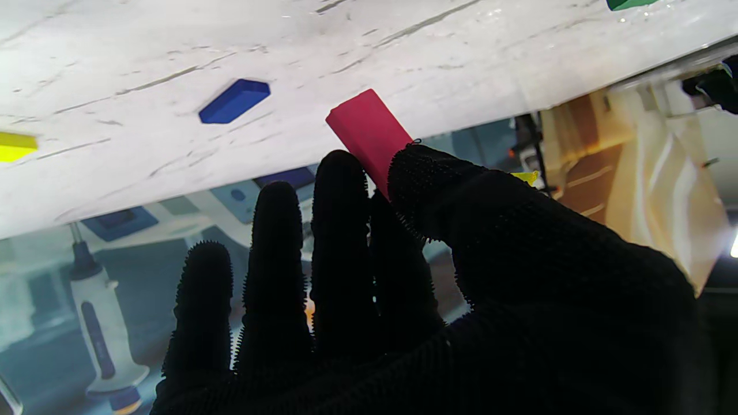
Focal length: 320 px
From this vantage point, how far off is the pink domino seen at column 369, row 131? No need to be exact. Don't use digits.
eleven centimetres

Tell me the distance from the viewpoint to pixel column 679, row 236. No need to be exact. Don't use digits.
one hundred fifty-eight centimetres

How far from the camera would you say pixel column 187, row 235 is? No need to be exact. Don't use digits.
fifty-five centimetres

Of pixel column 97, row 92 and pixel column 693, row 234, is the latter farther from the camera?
yes

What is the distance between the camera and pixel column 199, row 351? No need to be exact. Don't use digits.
eleven centimetres

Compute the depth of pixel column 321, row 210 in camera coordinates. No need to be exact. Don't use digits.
eleven centimetres

